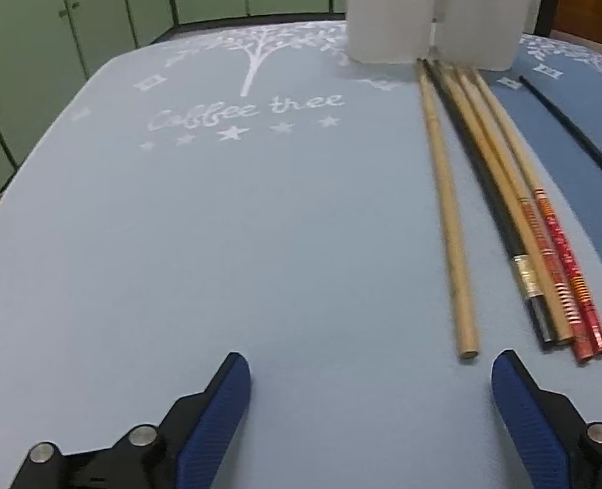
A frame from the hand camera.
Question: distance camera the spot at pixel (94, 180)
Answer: About 20.8cm.

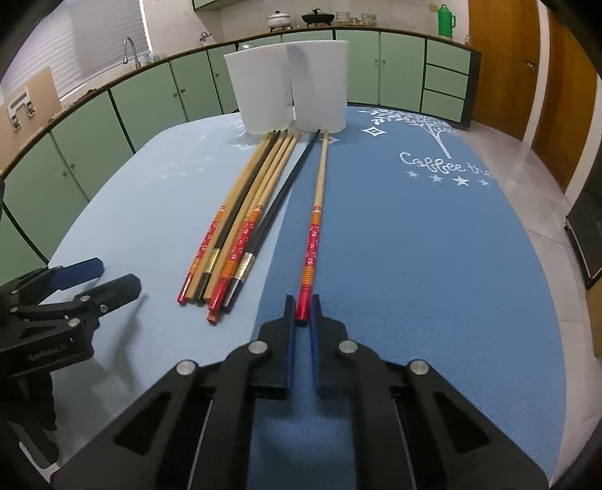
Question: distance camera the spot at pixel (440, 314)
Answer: About 11.3cm.

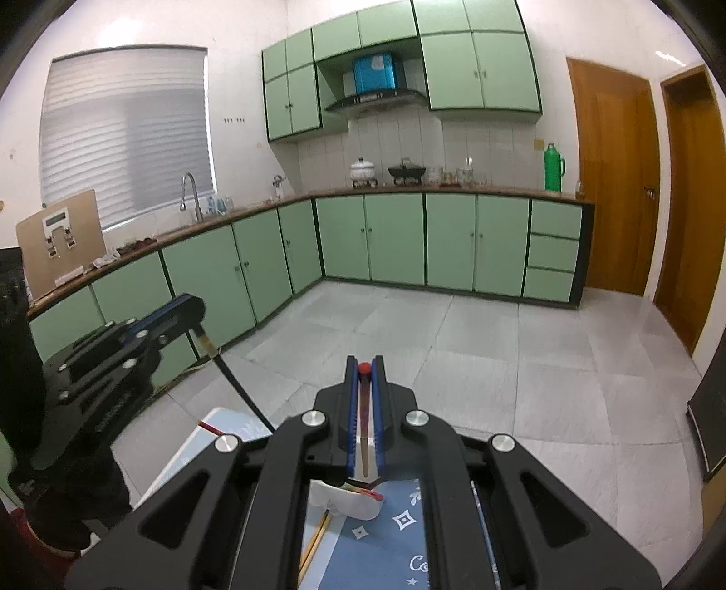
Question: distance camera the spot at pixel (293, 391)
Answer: About 126.4cm.

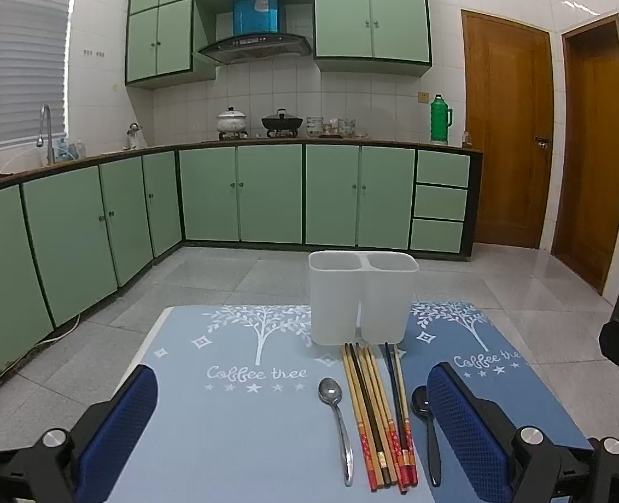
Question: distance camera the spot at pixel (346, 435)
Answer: About 31.5cm.

